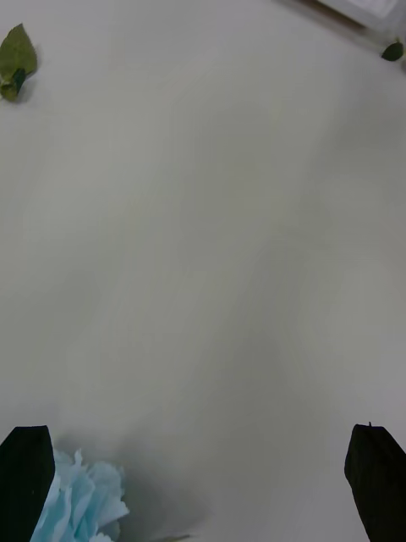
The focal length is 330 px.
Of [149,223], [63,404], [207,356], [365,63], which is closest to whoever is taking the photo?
[63,404]

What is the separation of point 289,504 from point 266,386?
10.9cm

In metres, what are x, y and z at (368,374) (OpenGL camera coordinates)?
(0.192, -0.119, -0.379)

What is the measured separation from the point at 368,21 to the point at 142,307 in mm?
649

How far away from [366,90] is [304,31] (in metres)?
0.153

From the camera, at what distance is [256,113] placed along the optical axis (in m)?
0.486

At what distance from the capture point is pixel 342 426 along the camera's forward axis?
0.352 meters

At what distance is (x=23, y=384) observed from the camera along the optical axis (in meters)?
0.305

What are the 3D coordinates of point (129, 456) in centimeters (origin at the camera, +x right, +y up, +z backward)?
(-6.6, -17.0, -30.3)

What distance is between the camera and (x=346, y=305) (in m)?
0.405

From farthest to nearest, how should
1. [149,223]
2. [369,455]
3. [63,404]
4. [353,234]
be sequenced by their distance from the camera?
[353,234], [149,223], [63,404], [369,455]

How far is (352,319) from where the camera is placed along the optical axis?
0.400 meters

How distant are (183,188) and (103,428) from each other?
0.918 feet

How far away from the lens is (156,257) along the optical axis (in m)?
0.375

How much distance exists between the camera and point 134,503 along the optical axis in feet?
0.955

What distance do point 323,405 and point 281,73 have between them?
494 mm

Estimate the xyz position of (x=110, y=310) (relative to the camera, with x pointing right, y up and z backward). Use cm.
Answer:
(-9.4, -4.1, -34.4)

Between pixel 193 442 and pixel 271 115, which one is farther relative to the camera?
pixel 271 115

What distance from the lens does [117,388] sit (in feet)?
1.051

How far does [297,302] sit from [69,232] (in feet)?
0.891

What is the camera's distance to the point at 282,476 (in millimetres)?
323

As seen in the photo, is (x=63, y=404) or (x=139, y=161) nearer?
(x=63, y=404)
